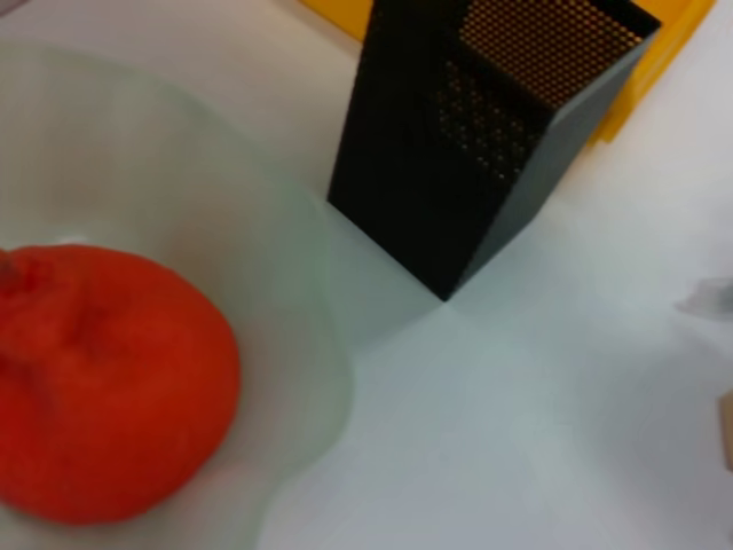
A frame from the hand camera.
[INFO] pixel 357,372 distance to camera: 10.5 in.
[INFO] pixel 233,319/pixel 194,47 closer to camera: Pixel 233,319.
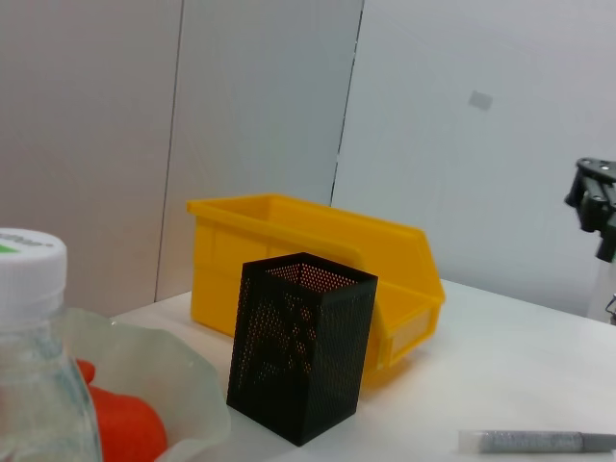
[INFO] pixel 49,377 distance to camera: 6.6 in.
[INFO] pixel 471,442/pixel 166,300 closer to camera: Pixel 471,442.
